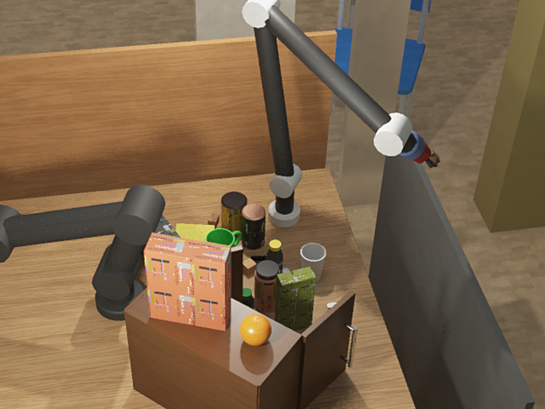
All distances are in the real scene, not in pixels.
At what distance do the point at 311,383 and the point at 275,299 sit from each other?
1.009ft

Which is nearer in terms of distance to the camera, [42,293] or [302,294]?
[302,294]

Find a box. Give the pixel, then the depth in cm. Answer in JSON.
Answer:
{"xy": [188, 281], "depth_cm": 194.1}

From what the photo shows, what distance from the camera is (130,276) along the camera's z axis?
2331 mm

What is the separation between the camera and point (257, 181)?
2.827 meters

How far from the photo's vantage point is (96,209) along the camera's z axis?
2211 mm

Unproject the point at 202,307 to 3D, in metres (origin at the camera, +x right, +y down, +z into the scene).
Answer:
(-0.150, 0.219, 1.986)

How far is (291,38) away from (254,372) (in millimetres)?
805

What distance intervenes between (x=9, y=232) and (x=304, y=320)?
76.4 cm

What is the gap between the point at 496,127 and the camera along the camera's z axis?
3842 mm

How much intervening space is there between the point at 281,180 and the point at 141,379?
69.3cm

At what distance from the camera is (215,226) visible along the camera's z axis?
8.737 feet

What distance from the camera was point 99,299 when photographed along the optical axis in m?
2.411

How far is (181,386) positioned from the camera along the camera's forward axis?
6.898ft

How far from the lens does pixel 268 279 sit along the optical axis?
7.720 feet

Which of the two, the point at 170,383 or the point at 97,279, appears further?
the point at 97,279

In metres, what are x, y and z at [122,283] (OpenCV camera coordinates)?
(-0.373, 0.196, 2.314)

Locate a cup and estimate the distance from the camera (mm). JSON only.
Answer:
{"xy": [313, 257], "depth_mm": 2528}
